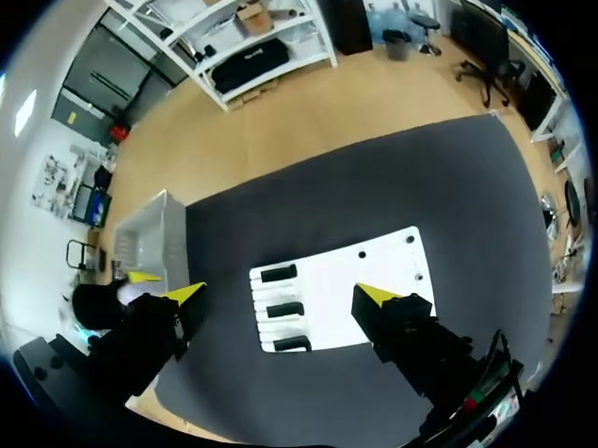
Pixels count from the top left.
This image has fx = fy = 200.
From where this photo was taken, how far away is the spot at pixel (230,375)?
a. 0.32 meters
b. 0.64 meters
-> a
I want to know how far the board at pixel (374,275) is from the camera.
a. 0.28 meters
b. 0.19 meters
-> a
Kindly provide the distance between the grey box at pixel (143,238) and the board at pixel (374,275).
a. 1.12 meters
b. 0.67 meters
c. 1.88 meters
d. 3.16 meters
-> b
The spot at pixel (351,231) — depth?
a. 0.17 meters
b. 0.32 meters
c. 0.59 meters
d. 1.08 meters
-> b
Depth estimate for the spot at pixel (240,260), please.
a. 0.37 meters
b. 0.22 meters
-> a
